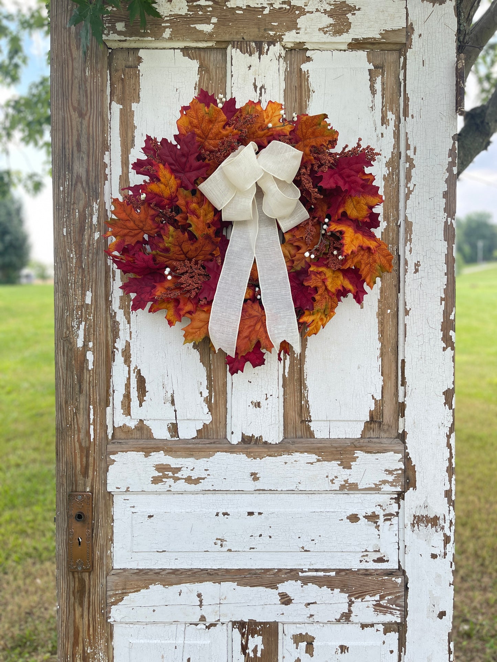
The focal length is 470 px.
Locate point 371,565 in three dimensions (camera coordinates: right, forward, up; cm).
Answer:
(37, 143, -71)

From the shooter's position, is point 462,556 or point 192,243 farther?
point 462,556

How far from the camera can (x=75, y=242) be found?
142 cm

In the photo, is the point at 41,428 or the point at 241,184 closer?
the point at 241,184

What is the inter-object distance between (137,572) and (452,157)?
61.3 inches

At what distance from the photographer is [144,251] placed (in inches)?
54.0

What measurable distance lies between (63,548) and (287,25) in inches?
66.3

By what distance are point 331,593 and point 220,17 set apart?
5.67 ft

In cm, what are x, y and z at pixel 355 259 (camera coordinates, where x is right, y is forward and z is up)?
(29, 131, 20)

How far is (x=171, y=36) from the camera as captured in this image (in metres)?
1.39

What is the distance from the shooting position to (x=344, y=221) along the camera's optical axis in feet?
4.31

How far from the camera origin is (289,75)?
1.41m

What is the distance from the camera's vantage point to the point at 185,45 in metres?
1.40

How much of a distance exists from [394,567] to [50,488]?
351 cm

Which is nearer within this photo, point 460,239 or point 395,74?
point 395,74

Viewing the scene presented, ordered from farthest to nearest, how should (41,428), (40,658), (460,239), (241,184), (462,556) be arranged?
(460,239)
(41,428)
(462,556)
(40,658)
(241,184)

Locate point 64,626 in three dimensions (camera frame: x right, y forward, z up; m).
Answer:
(-0.55, 1.42, -0.89)

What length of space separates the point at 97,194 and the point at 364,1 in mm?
965

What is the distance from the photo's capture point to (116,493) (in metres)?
1.43

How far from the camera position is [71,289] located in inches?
56.1

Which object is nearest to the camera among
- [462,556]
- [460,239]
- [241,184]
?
[241,184]

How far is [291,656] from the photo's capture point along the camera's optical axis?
142cm

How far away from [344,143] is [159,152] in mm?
546
